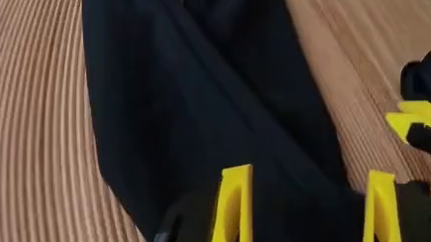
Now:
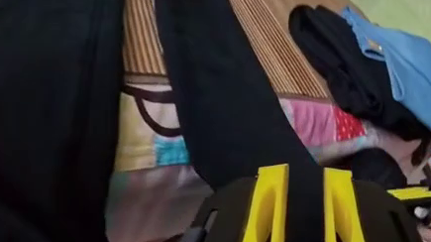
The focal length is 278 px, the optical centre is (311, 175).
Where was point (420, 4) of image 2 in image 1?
out of view
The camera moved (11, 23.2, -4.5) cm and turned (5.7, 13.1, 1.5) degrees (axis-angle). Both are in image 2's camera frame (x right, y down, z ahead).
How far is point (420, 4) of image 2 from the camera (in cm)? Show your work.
In image 1: out of view, so can't triangulate
Depth by eye ≈ 204.0 cm
